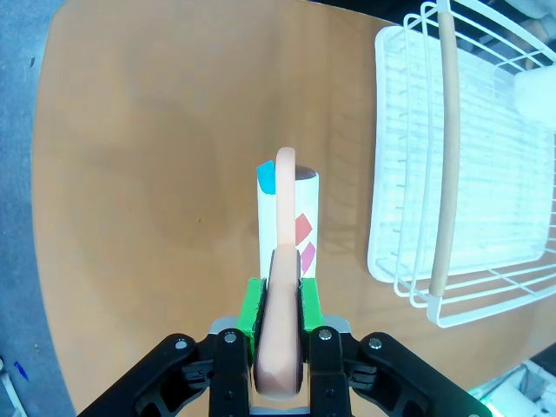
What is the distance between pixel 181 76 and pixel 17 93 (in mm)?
1069

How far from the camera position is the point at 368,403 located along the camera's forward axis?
0.405m

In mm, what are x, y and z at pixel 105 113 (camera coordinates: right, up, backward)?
(-172, 101, -274)

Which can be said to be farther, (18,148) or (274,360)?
(18,148)

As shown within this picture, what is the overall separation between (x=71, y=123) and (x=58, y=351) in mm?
265

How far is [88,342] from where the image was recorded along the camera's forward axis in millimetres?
300

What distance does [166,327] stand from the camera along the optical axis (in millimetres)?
320

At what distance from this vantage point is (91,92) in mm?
267

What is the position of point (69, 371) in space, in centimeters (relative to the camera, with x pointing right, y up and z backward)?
(-25.6, -19.5, -29.6)

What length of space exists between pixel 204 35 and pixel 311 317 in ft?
0.963

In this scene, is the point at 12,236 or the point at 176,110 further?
the point at 12,236

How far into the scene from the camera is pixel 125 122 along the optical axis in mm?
280

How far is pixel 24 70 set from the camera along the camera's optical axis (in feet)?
2.671

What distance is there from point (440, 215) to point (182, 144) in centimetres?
24.4

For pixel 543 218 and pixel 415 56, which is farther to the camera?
pixel 543 218

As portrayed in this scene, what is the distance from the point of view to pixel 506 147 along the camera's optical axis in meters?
0.401

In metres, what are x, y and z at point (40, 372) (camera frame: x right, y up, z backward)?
(-1.053, -0.705, -0.988)

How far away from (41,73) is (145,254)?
9.24 inches

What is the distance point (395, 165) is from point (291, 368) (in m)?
0.304

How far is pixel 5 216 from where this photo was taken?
2.891ft

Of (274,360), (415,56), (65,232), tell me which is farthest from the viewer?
(415,56)

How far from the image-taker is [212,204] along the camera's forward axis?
31.3 centimetres

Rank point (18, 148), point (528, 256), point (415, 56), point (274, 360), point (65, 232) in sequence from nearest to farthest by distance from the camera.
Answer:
point (274, 360), point (65, 232), point (415, 56), point (528, 256), point (18, 148)
